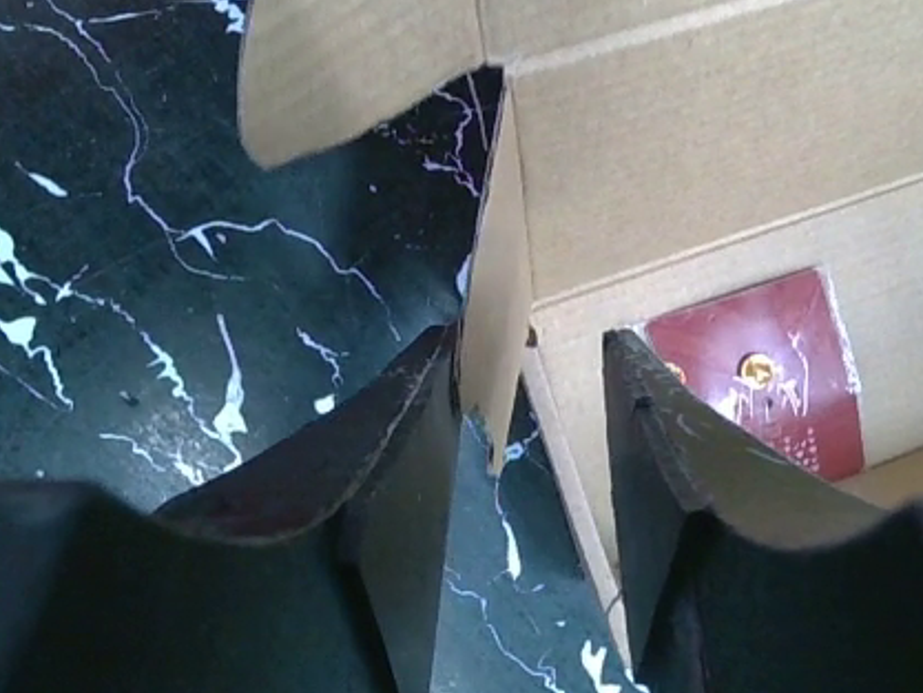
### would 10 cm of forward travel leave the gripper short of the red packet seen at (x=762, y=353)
No.

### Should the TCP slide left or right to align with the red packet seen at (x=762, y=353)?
Right.

